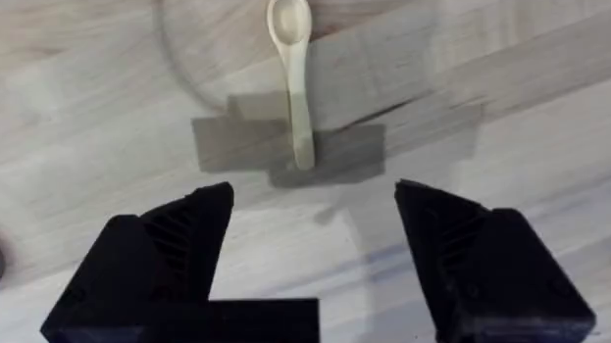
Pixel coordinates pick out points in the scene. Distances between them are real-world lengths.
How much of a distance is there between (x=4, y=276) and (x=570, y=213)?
17.52 inches

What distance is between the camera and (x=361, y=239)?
28.2 centimetres

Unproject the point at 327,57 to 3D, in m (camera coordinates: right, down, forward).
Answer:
(0.013, -0.069, 0.216)

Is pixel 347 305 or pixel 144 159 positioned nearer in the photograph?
pixel 144 159

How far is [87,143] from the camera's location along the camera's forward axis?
0.235 meters

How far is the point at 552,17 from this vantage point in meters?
0.211

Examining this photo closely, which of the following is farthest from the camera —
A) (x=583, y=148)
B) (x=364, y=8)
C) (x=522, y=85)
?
(x=583, y=148)

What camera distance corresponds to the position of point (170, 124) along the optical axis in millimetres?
232

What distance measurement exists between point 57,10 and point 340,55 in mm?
160

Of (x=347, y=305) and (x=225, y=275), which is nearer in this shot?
(x=225, y=275)

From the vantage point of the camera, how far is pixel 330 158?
248 mm

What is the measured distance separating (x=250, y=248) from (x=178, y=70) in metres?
0.142

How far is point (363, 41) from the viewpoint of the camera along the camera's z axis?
213 millimetres

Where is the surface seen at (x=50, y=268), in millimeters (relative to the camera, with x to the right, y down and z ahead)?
(-197, 75, 282)

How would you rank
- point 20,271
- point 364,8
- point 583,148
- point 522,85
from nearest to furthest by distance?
point 364,8, point 522,85, point 583,148, point 20,271

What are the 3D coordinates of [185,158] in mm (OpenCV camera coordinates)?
(-80, -9, 243)

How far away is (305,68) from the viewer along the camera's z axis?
21.9 centimetres

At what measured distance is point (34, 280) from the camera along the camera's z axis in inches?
11.28

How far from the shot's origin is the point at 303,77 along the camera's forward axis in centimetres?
21.8

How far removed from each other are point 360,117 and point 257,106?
6.7cm

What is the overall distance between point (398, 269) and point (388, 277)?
11 millimetres

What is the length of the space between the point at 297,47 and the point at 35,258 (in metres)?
0.252

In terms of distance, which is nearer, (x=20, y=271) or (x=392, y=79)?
(x=392, y=79)
